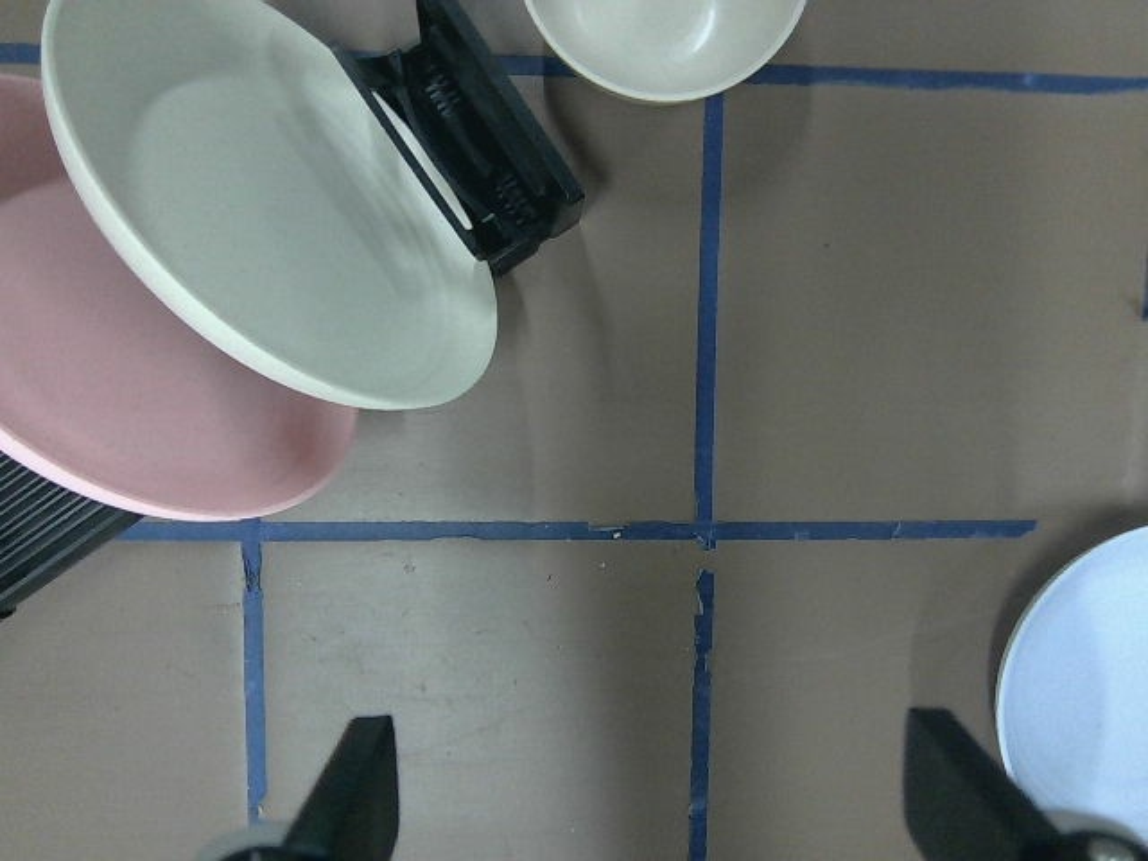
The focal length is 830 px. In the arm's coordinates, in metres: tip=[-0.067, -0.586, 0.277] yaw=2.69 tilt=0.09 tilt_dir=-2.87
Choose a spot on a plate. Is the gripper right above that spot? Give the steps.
Plate: at (126, 408)
Where the gripper would land: (570, 513)
Error right in the picture ≈ -0.173 m
Error up in the picture ≈ 0.063 m
Picture right, in the arm's axes = (cos(yaw), sin(yaw)) = (cos(2.69), sin(2.69)) = (-0.900, 0.436)
Picture up, in the arm's axes = (-sin(yaw), cos(yaw)) = (-0.436, -0.900)
Move = error right · picture right + error up · picture up = -0.173 · (-0.900, 0.436) + 0.063 · (-0.436, -0.900) = (0.128, -0.132) m
New position = tip + move = (-0.067, -0.586) + (0.128, -0.132) = (0.061, -0.718) m
Length of the move = √(0.128² + (-0.132)²) = 0.184 m
Lined up (within 0.02 m)? 0.184 ≥ 0.02, so no
